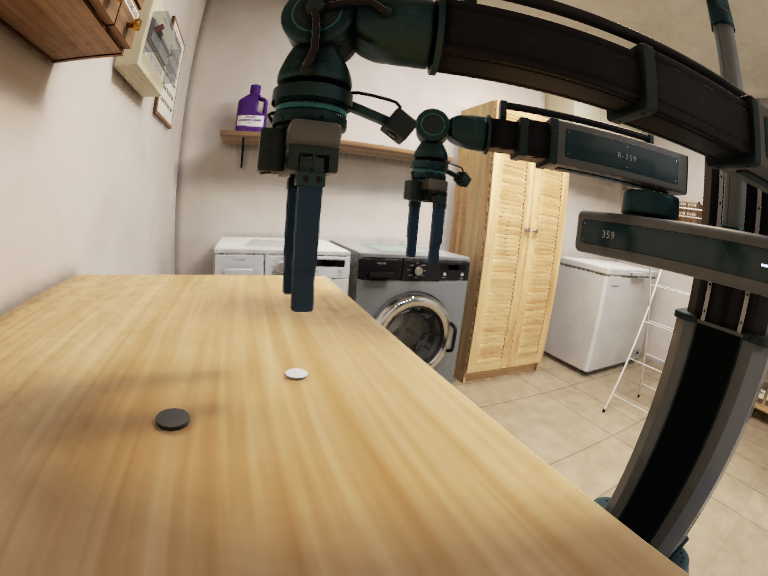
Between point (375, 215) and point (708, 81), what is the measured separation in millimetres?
2046

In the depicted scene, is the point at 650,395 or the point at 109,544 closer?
the point at 109,544

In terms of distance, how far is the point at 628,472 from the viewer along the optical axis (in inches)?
29.29

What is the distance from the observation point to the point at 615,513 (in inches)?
29.12

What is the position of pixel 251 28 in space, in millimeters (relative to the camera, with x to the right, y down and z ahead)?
(-776, -1520, 1674)

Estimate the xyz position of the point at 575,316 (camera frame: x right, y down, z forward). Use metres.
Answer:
(1.484, 0.221, 2.570)

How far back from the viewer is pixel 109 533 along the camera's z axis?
4.62 inches

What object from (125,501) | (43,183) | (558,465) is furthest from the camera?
(558,465)

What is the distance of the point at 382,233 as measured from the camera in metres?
2.273

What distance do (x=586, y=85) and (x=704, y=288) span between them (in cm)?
65.6

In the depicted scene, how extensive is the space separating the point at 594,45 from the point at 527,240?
82.82 inches

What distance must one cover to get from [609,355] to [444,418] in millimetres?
2896

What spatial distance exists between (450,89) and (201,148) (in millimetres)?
1637

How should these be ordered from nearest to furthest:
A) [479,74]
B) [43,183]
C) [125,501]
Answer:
[125,501] < [479,74] < [43,183]

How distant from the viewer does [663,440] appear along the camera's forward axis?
0.653 m

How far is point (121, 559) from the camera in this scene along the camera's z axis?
4.17 inches

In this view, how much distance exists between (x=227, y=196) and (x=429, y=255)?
1.635 m

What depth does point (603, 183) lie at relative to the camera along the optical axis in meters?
2.963

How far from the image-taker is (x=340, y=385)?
1.062ft

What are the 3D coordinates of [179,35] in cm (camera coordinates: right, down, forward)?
(-88.7, -109.5, 114.9)

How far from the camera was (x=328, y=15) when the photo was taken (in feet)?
0.770

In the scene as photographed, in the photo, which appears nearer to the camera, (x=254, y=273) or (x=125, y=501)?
(x=125, y=501)

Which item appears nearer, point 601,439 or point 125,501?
point 125,501
